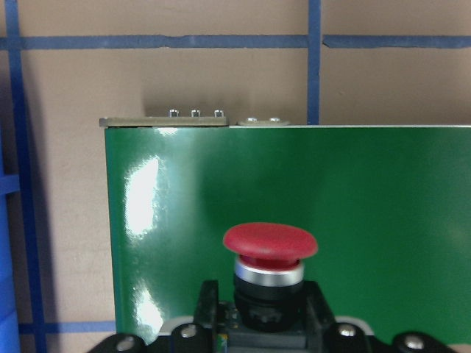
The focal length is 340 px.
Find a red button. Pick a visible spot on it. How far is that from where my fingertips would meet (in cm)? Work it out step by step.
Where the fingertips would meet: pixel (263, 300), depth ≈ 16.0 cm
Red button: pixel (266, 245), depth ≈ 13.0 cm
Ahead = object depth − fingertip depth = 13.0 − 16.0 = -3.0 cm
Right of the fingertips ≈ -0.2 cm
Down from the fingertips ≈ -3.2 cm
Straight-line distance = √(ahead² + right² + down²) = √((-3.0)² + (-0.2)² + (-3.2)²) = 4.4 cm
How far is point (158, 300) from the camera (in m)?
0.225
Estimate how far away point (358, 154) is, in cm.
21.8
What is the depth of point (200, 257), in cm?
22.2
